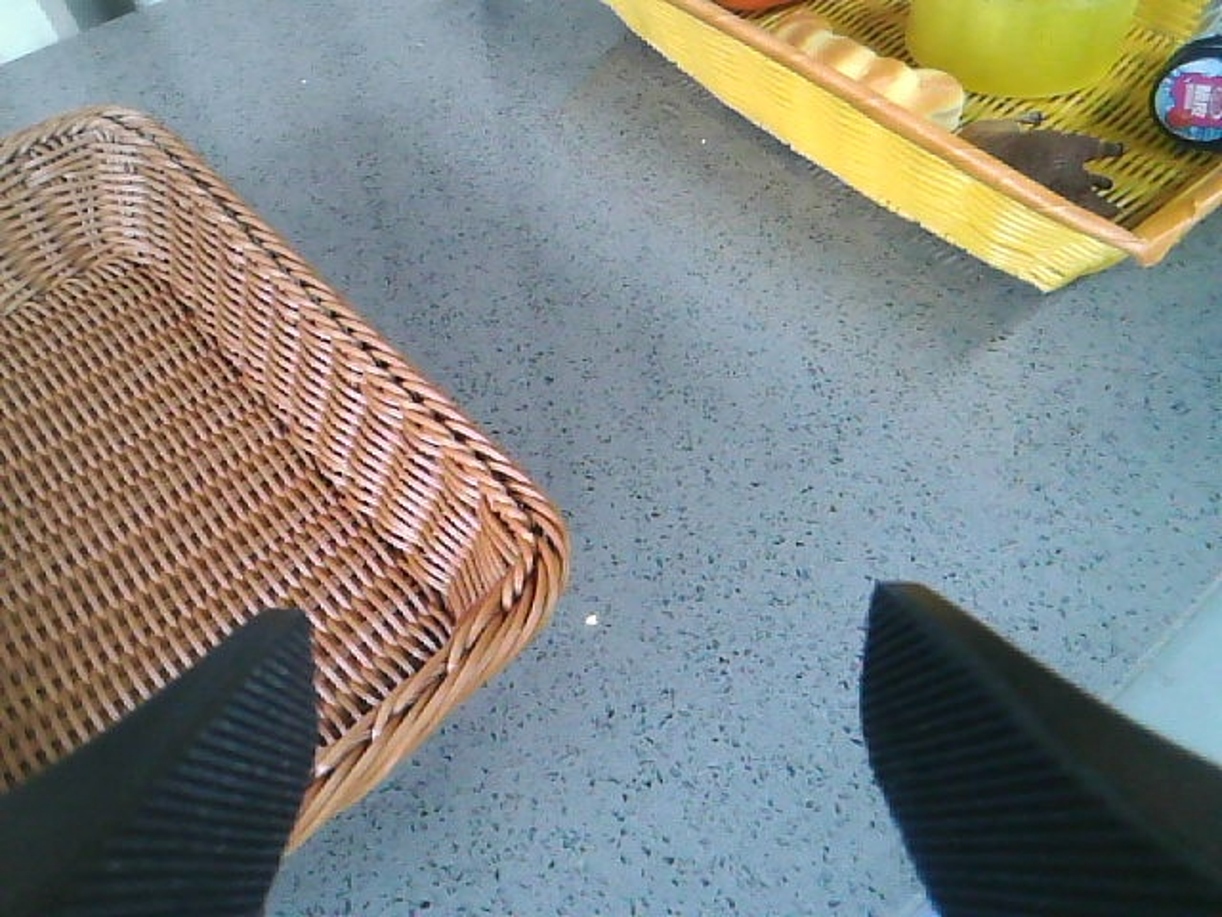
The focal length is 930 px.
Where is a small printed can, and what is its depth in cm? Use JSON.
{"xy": [1186, 100], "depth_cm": 43.1}
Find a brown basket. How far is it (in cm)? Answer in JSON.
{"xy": [222, 453], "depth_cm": 36.5}
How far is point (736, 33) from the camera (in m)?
0.440
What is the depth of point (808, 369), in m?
0.391
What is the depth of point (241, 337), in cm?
38.3
